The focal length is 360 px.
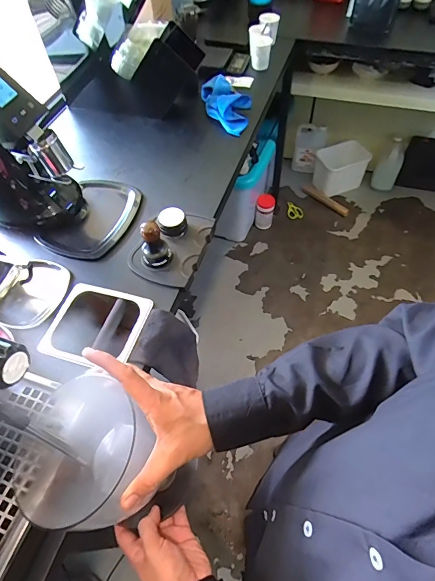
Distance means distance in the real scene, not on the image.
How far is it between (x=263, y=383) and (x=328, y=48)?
1397 millimetres

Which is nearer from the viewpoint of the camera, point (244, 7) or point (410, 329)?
point (410, 329)

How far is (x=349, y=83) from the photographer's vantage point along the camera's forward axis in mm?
1553

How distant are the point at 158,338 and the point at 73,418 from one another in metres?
0.206

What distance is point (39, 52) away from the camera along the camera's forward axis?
993 mm

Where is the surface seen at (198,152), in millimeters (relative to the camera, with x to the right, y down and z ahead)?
(-51, -373, 980)

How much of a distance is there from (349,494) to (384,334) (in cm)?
17.6

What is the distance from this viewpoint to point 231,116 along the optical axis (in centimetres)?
103.7

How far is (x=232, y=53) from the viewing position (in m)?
1.222

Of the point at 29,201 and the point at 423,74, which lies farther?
the point at 423,74

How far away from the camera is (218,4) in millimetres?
1374

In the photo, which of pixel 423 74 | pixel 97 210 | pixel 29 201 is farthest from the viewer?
pixel 423 74

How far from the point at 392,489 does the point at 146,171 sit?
0.879m

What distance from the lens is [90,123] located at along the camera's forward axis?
109.1cm

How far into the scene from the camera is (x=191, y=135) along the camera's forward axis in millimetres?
1014

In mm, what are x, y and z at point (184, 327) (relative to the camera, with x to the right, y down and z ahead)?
(-68, 76, 750)

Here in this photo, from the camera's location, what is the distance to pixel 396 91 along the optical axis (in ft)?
5.012

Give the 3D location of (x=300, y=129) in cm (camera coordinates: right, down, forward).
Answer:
(48.2, -93.4, 211.4)

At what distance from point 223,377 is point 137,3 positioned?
1.300 metres

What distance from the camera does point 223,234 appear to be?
204.7cm

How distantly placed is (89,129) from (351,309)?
1.400 metres

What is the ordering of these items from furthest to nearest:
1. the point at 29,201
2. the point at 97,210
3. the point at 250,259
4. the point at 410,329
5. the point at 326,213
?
1. the point at 326,213
2. the point at 250,259
3. the point at 97,210
4. the point at 29,201
5. the point at 410,329
